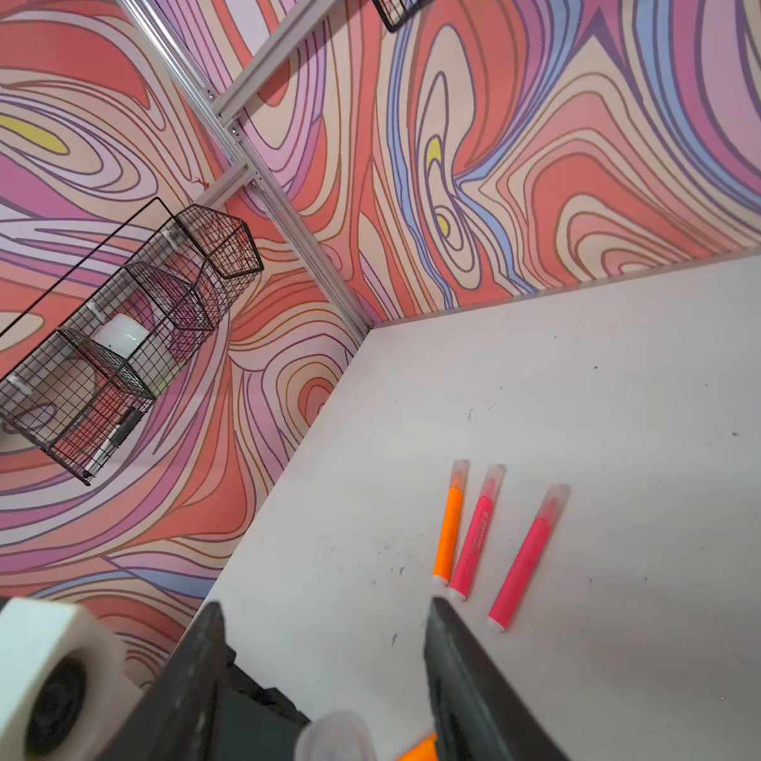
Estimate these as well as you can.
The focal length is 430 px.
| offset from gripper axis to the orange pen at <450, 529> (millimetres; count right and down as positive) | (131, 239) |
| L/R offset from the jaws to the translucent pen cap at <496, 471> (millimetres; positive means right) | 185 |
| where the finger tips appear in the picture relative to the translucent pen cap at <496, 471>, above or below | below |
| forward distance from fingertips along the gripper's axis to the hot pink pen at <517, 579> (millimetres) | 197 |
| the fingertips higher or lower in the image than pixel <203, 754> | higher |
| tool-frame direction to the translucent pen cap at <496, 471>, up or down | down |
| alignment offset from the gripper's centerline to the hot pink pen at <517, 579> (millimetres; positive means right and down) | (168, 221) |
